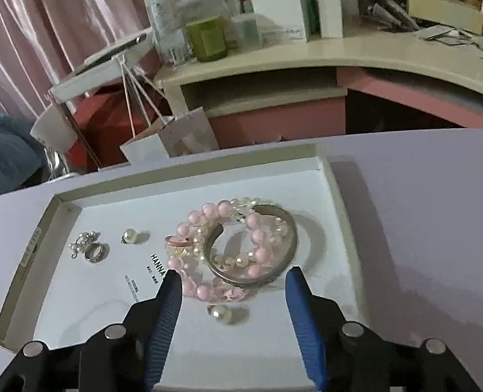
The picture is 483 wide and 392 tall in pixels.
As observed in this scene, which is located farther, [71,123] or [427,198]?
[71,123]

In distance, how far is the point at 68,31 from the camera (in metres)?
0.726

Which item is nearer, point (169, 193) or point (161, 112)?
point (169, 193)

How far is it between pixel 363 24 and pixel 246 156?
62.2 centimetres

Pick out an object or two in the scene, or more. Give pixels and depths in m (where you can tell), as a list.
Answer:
- silver ring (94, 252)
- round pearl earring (129, 237): 0.238 m
- dull flat metal cuff (291, 249): 0.185 m

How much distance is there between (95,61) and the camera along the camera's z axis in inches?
22.12

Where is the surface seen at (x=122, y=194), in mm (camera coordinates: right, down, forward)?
(-125, -2, 284)

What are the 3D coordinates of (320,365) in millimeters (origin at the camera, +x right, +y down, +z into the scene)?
(22, 46, 67)

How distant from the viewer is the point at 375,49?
19.19 inches

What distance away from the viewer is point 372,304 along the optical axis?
160 mm

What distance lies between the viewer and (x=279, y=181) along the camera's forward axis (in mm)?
251

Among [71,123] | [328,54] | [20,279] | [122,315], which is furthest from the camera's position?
[71,123]

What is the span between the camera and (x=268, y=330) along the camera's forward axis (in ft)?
0.543

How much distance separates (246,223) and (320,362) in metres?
0.144

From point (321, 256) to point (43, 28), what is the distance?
3.441 feet

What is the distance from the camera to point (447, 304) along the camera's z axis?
142mm

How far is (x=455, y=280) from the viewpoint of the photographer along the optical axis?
15.1cm

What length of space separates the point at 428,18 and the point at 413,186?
24.80 inches
